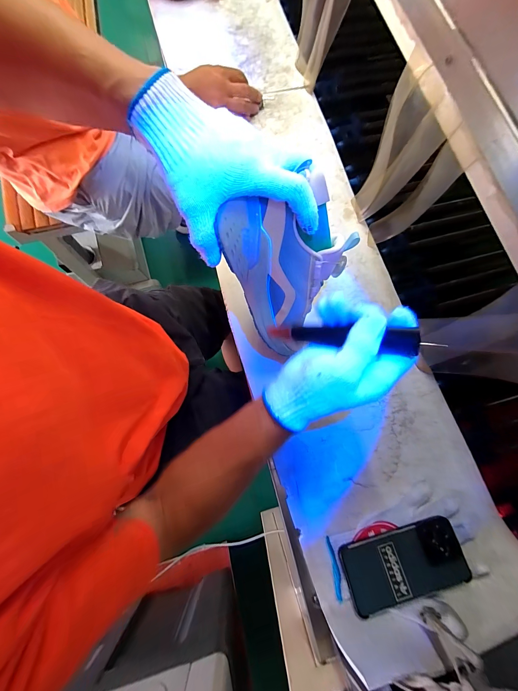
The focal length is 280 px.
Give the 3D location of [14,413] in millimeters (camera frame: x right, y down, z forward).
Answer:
(-174, 48, 196)

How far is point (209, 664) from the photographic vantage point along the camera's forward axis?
54.2cm

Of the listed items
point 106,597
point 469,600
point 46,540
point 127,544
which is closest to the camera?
point 46,540

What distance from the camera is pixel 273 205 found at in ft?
0.897

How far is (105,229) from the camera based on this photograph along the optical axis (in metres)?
0.773

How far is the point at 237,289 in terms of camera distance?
47.7 centimetres

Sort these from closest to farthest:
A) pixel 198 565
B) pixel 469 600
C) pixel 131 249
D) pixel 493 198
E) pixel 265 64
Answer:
pixel 493 198
pixel 469 600
pixel 265 64
pixel 198 565
pixel 131 249

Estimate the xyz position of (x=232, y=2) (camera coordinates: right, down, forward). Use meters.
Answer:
(-0.065, -0.848, 0.679)

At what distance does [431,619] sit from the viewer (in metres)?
0.332

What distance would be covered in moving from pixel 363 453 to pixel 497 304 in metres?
0.271

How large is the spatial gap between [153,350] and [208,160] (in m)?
0.296

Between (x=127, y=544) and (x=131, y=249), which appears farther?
(x=131, y=249)

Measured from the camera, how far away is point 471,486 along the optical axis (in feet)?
1.381

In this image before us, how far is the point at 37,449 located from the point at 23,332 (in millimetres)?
106

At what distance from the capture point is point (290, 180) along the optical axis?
24.7cm

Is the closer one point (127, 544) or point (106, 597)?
point (106, 597)

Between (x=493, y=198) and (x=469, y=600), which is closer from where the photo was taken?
(x=493, y=198)

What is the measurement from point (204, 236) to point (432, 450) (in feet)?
1.501

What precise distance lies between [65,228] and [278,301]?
763 millimetres

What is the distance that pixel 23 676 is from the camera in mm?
171

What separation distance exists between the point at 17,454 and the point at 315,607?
43.4 cm

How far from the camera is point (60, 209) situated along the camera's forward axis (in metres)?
0.709

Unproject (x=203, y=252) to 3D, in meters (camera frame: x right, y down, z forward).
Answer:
(-0.058, -0.098, 0.288)
